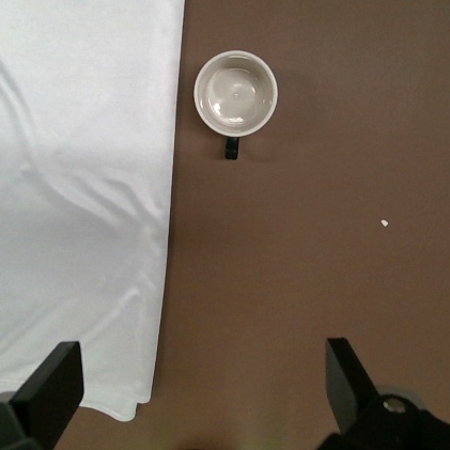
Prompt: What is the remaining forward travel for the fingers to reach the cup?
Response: 40.3 centimetres

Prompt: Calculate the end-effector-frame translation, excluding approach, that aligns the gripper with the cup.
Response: 1.9 centimetres right; 15.7 centimetres up

